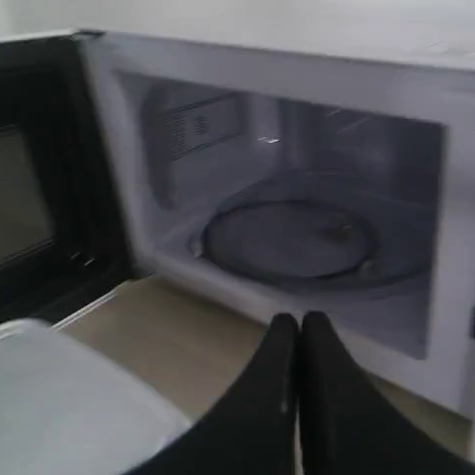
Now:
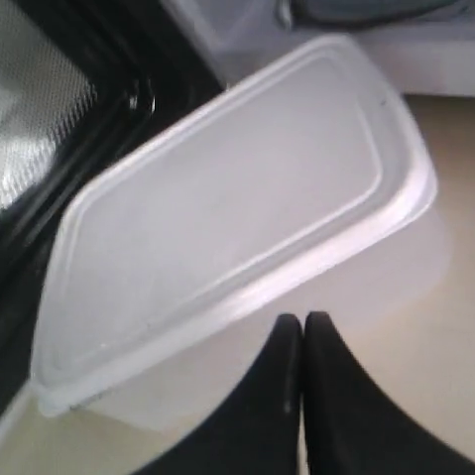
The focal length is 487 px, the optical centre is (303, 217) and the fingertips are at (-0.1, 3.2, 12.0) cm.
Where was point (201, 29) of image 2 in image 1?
[138, 229]
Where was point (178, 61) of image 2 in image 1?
[115, 244]
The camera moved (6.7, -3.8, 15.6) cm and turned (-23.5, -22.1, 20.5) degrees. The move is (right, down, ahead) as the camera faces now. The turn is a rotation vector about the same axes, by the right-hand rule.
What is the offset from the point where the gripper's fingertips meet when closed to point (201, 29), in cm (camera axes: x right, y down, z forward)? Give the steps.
In image 1: (138, 229)
Lens distortion: small
With the camera's turn undone = (138, 229) rotated by (23.5, 22.1, -20.5) degrees = (305, 52)
Disparity in x = 305 - 201 = 104 px
Pixels from centre = 305 - 303 = 2 px
Depth = (focal length * move right - pixels from centre * move ahead) / disparity = (487 * 6.7 - 2 * 15.6) / 104 = (3262.9 - 31.2) / 104 = 3231.7 / 104 = 31.1 cm
Right of the camera ~ -6.4 cm
Down from the camera ~ -11.9 cm
Offset = (right, down, depth) - fingertips = (-6.4, -11.9, 31.1) - (-0.1, 3.2, 12.0) = (-6.3, -15.1, 19.1) cm
Would closing now pinch that exact spot? no
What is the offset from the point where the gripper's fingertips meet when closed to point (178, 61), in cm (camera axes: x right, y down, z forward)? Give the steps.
In image 1: (115, 244)
Lens distortion: small
With the camera's turn undone = (115, 244) rotated by (23.5, 22.1, -20.5) degrees = (291, 75)
Disparity in x = 291 - 178 = 113 px
Pixels from centre = 291 - 303 = -12 px
Depth = (focal length * move right - pixels from centre * move ahead) / disparity = (487 * 6.7 - (-12) * 15.6) / 113 = (3262.9 - (-187.2)) / 113 = 3450.1 / 113 = 30.5 cm
Right of the camera = (x - centre x) * depth / focal length = (178 - 303) * 30.5 / 487 = -7.8 cm
Down from the camera = (y - centre y) * depth / focal length = (61 - 217) * 30.5 / 487 = -9.8 cm
Offset = (right, down, depth) - fingertips = (-7.8, -9.8, 30.5) - (-0.1, 3.2, 12.0) = (-7.7, -13.0, 18.5) cm
Would closing now pinch that exact spot? no
